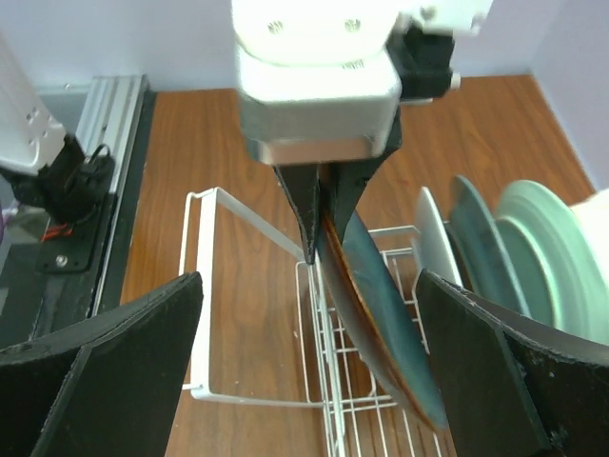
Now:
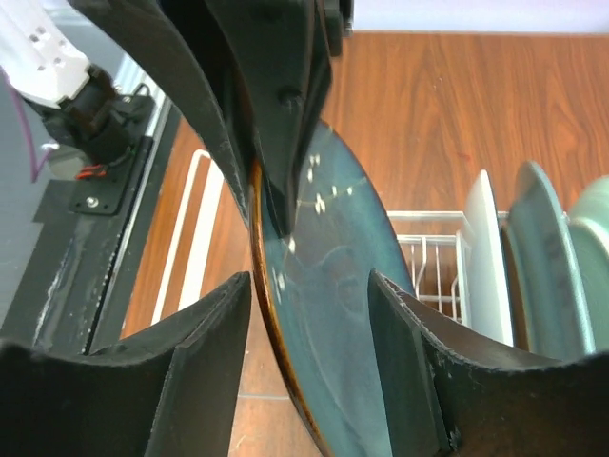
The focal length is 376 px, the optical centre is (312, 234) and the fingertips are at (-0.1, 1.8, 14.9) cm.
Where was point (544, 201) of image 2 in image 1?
[473, 201]
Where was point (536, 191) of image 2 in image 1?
[465, 195]
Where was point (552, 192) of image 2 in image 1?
[479, 197]
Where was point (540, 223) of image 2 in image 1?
[473, 219]
